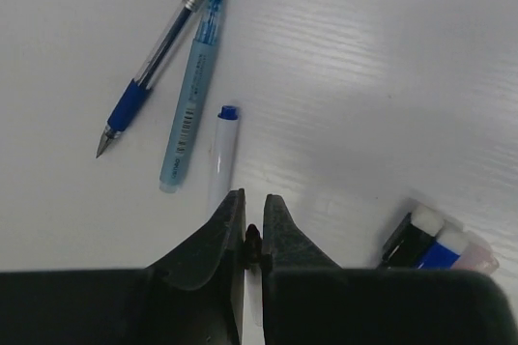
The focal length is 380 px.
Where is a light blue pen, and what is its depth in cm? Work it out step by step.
Location: (202, 58)
Endpoints: (181, 85), (206, 91)
Size in pixels = √((206 - 181)² + (91 - 85)²) = 26 px
True size ≈ 1.2 cm
Depth = focal length · true size / size in pixels = 380 · 1.2 / 26 = 17.5 cm
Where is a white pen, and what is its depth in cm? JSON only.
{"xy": [225, 138], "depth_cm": 18.6}
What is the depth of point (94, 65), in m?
0.199
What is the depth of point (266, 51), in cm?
17.2
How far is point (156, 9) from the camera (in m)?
0.181
